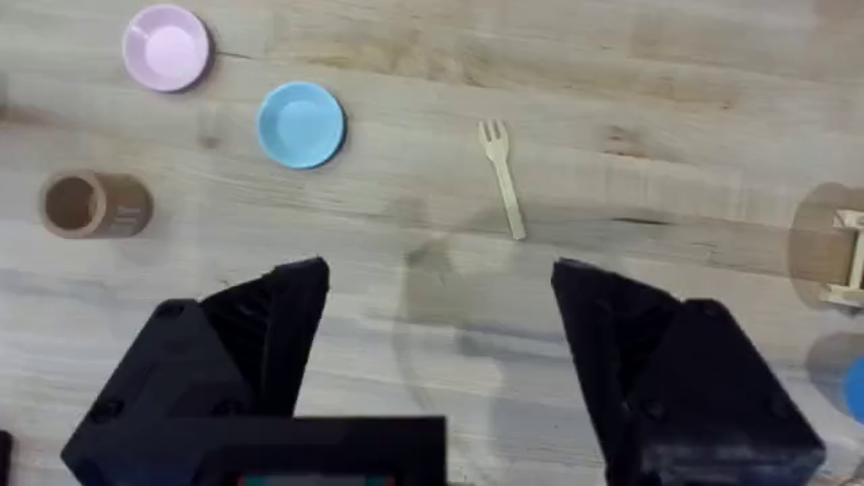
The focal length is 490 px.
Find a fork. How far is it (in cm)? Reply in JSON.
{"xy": [502, 176], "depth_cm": 45.7}
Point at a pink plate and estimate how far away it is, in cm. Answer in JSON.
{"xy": [166, 46], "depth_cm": 45.6}
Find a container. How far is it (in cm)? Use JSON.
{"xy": [93, 204], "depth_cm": 43.3}
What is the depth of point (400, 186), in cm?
46.1
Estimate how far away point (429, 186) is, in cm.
46.1
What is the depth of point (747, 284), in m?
0.46
